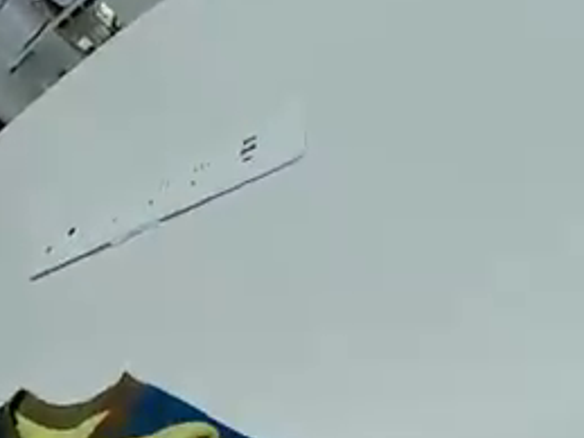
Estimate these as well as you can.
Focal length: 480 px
Distance of the long marking at (170, 184) relative to the counter at (542, 206)?
A. 15.0 cm B. 27.8 cm

B.

How far is the spot at (172, 138) away from the spot at (280, 14)?
A. 9.7 cm B. 17.8 cm C. 5.3 cm

B.

distance from camera to the counter at (542, 206)?
A. 19.1 cm B. 151.1 cm C. 38.0 cm D. 75.8 cm

A.

If you stretched a string from the spot at (226, 326) straight to the spot at (179, 351), how long would it be?

3.3 cm

